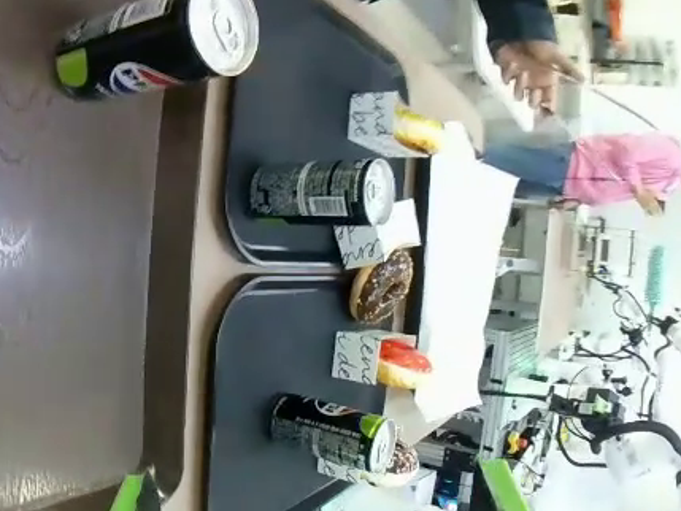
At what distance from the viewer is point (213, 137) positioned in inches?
17.14

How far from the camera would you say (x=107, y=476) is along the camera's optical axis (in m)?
0.355

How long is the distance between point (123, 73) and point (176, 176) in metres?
0.111

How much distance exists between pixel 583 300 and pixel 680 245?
39.17 inches

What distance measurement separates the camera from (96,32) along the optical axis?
0.926ft

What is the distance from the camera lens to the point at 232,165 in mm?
456

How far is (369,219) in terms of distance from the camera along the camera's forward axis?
1.420ft

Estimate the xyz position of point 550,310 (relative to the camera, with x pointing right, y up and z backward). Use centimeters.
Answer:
(125.3, -30.9, -327.3)

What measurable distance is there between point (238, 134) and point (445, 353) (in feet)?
1.859

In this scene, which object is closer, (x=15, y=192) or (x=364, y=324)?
(x=15, y=192)

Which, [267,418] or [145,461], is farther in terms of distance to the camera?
[267,418]

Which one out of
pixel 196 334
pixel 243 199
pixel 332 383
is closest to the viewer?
pixel 196 334

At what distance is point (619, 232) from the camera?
164.75 inches

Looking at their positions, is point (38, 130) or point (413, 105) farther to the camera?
point (413, 105)

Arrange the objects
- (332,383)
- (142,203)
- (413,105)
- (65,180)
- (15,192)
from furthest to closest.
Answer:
(413,105) → (332,383) → (142,203) → (65,180) → (15,192)

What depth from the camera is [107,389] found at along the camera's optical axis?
356 mm

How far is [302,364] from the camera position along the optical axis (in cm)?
57.4

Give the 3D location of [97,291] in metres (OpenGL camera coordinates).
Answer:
(-0.156, -0.021, -0.347)

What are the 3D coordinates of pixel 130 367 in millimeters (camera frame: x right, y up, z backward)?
(-145, -77, -374)

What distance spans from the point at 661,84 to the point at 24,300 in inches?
196.06

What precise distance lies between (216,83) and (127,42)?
0.169 meters

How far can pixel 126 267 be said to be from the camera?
1.207 ft

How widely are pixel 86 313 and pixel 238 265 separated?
160 mm
